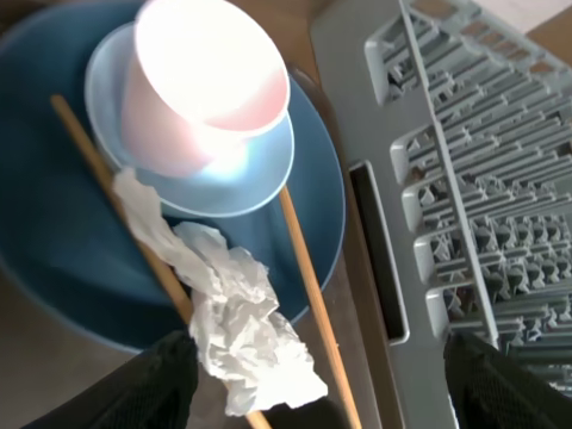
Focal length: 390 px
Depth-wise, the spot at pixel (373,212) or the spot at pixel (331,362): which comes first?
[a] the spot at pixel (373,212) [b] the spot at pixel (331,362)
[b] the spot at pixel (331,362)
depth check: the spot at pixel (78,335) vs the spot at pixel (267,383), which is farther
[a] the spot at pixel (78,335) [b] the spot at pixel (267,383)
[a] the spot at pixel (78,335)
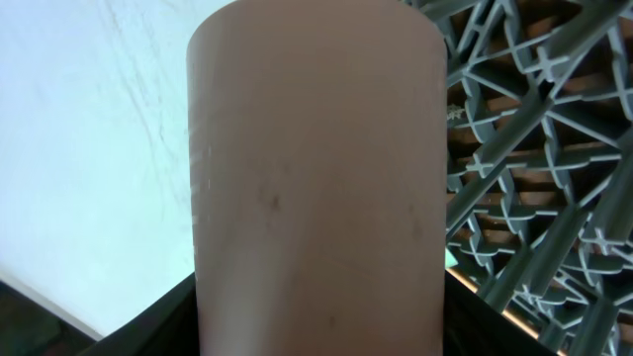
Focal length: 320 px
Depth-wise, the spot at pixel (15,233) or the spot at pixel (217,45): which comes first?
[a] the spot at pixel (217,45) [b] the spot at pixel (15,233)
[a] the spot at pixel (217,45)
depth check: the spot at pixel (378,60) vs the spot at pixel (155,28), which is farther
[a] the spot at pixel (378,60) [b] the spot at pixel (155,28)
[b] the spot at pixel (155,28)
